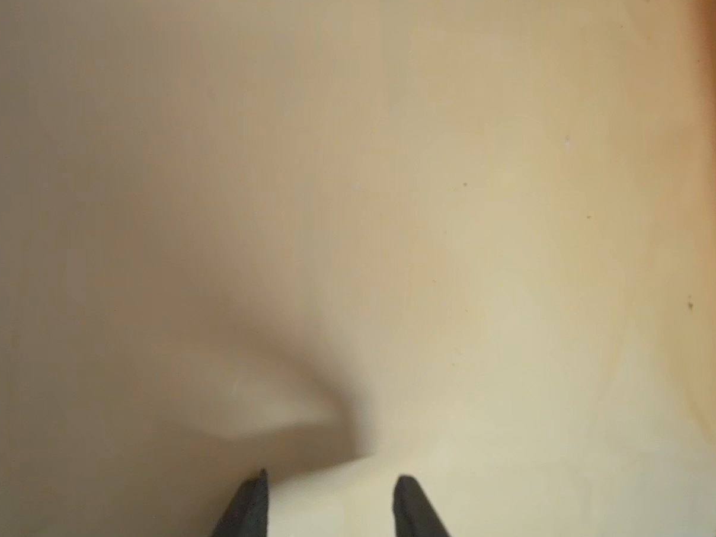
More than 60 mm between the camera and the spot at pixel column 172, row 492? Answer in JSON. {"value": true}
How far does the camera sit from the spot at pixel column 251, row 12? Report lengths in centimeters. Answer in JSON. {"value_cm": 7.5}
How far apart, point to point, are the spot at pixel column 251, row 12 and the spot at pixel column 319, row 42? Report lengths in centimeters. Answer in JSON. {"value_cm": 1.4}
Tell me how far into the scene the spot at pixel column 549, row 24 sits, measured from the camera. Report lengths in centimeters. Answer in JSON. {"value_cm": 11.1}
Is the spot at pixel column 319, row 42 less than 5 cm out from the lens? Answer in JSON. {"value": false}
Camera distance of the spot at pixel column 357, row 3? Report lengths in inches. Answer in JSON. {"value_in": 3.3}
